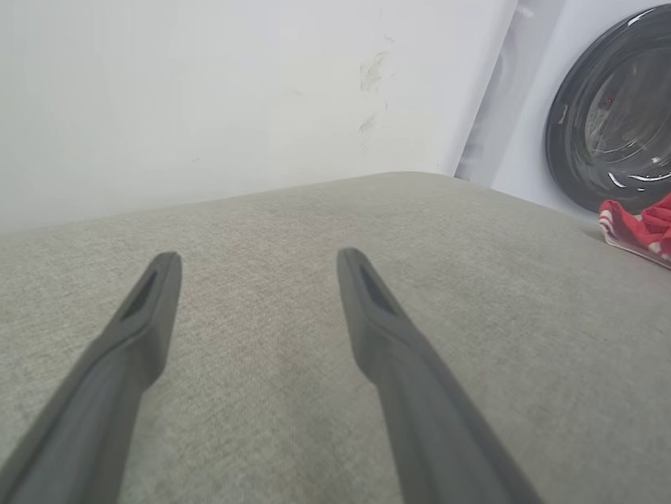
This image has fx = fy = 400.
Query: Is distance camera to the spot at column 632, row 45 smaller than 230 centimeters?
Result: Yes
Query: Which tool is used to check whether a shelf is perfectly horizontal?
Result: A spirit level
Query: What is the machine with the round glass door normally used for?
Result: Washing or drying clothes
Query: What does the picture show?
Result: It shows two grey gripper fingers over a plain greyish surface, with a front-loading washer or dryer and some red fabric off to the right.
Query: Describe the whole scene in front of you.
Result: My two grey gripper fingers reach out over a plain grey-beige surface, with a scuffed white panel or wall behind it. On the right is a white machine with a round, dark-rimmed glass door, and a piece of red and white fabric lies near it.
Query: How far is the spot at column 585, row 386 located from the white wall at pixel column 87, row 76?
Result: Around 44.3 centimeters
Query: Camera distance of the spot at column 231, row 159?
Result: Around 52.5 centimeters
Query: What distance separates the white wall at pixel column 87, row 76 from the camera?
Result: Around 34.4 centimeters
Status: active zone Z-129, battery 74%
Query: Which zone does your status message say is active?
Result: The active zone is Z-129.
